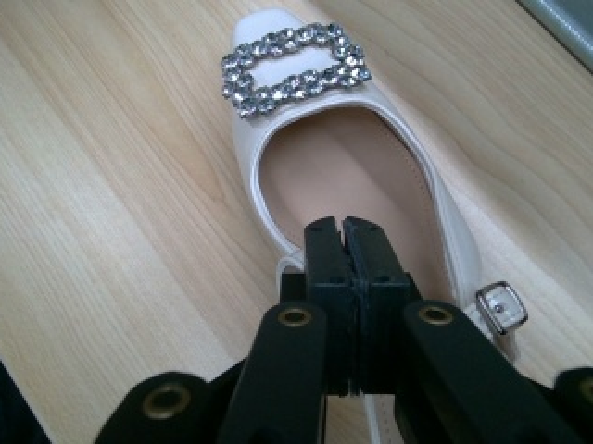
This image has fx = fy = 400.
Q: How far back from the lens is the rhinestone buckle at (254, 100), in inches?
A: Somewhere near 6.0in.
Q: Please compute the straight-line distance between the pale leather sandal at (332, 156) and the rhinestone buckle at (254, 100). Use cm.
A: Close to 4.6cm.
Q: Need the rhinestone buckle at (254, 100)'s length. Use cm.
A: It's about 5.6cm long.
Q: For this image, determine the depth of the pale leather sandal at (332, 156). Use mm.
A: It's about 181mm away.
